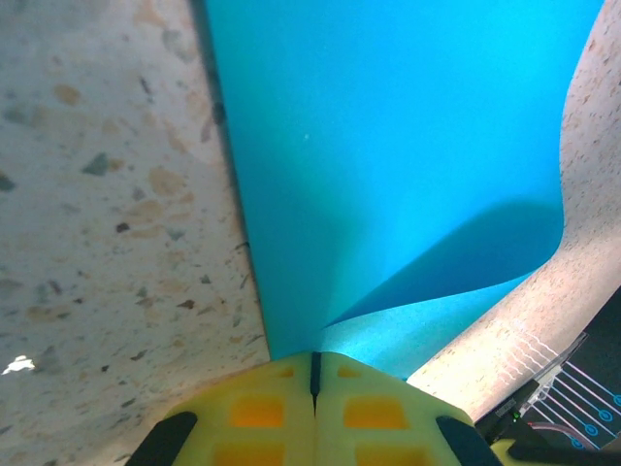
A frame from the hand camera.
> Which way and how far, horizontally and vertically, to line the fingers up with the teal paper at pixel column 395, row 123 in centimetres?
Right 1.4 centimetres, up 6.0 centimetres.
